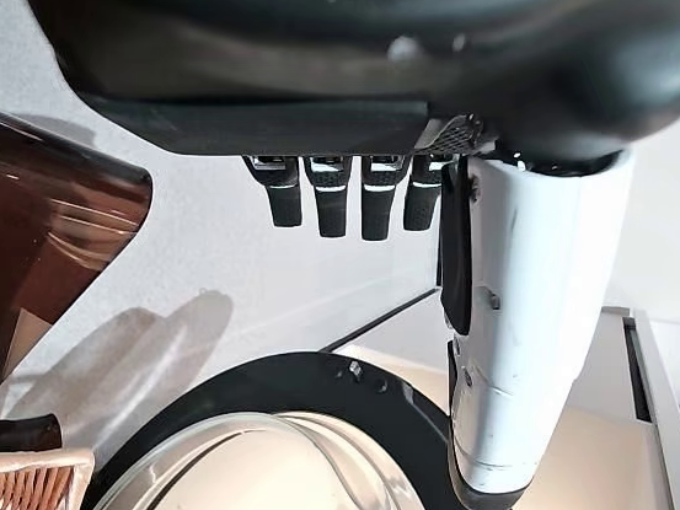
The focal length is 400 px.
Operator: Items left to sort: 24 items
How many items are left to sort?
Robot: There are 24 items left to sort.
Operator: How far is pixel x=68, y=166 from me, looking through this camera? No need to be exact. Write numbers in words.
Robot: Two hundred twenty-eight millimetres
Operator: Of the point @ x=26, y=256 and pixel x=205, y=472, which lies nearer to the camera?
Robot: The point @ x=26, y=256
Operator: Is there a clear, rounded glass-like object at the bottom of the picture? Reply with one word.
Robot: Yes
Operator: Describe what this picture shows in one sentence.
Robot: A black and white robot hand reaches over a clear rounded object with a black surround, with a glossy brown object and part of a woven basket at the left.
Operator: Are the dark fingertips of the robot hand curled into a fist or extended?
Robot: The dark fingertips are extended.
